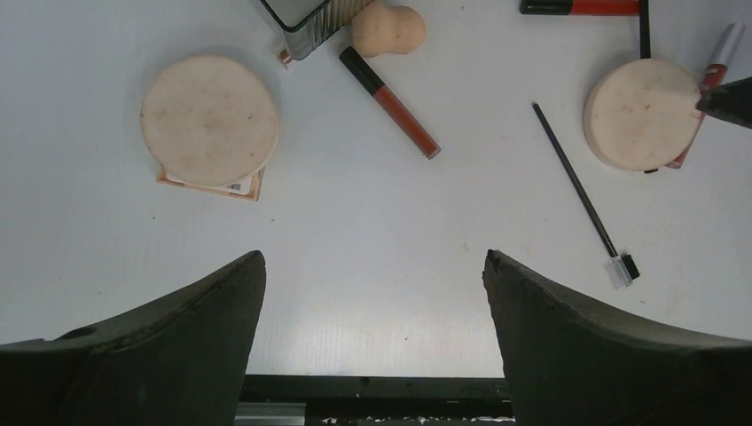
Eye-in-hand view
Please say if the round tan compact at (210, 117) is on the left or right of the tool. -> The lateral correction needed for the round tan compact at (210, 117) is to the left.
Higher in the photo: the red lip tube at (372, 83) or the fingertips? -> In the photo, the red lip tube at (372, 83) appears higher than the fingertips.
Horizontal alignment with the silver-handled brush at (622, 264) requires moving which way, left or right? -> The lateral correction needed for the silver-handled brush at (622, 264) is to the right.
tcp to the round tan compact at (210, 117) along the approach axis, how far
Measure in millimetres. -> To be level with the round tan compact at (210, 117), the gripper must still advance 135 millimetres.
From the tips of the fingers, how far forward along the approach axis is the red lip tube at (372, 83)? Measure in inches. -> The approach-axis offset between the TCP and the red lip tube at (372, 83) is 6.9 inches.
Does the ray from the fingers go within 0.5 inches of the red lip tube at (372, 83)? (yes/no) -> No
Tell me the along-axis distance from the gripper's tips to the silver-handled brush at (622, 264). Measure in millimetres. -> The along-axis distance from the fingertips to the silver-handled brush at (622, 264) works out to 92 millimetres.
